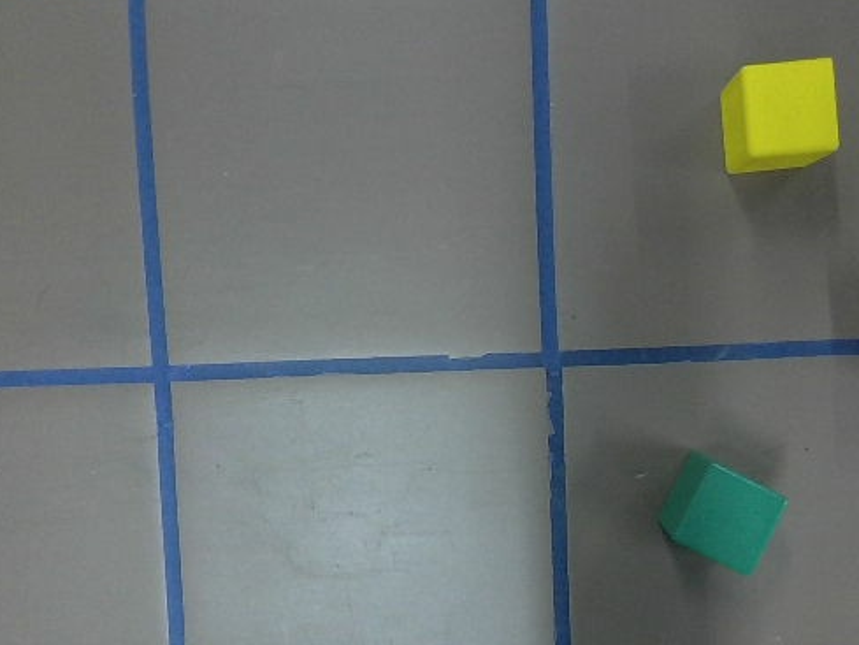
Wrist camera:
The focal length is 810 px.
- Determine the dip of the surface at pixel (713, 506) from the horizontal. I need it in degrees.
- 14°
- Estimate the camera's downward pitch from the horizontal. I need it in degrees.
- 85°
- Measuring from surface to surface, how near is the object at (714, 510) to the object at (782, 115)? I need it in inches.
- 6.5 inches
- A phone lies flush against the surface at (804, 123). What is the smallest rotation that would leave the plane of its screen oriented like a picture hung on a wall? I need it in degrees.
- 89°
